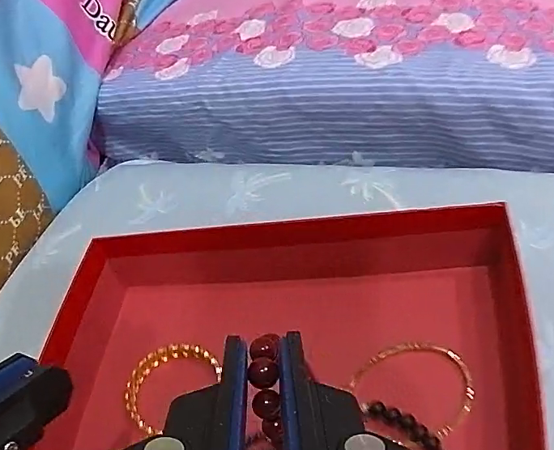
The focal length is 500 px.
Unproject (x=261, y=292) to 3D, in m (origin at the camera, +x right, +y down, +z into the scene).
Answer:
(-0.009, 0.040, 0.292)

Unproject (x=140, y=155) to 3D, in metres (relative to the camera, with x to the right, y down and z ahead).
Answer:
(-0.133, -0.068, 0.477)

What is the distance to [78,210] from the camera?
1.340 feet

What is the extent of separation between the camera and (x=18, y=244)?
0.39 meters

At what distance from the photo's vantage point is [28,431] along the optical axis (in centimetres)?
13.1

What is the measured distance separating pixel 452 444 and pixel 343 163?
244mm

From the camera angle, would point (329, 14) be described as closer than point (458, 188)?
No

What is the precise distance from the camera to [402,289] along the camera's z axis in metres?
0.27

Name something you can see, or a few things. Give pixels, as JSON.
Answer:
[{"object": "thin gold bangle", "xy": [411, 381]}]

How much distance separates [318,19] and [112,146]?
23.8cm

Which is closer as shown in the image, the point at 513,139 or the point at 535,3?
the point at 513,139

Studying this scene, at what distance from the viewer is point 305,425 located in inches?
3.36

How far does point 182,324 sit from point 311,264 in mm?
85

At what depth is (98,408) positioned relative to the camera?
0.27 m

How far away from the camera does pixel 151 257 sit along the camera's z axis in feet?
0.98

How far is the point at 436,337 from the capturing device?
0.24 metres

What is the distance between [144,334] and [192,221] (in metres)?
0.10

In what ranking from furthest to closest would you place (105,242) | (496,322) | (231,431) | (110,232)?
(110,232) > (105,242) > (496,322) > (231,431)
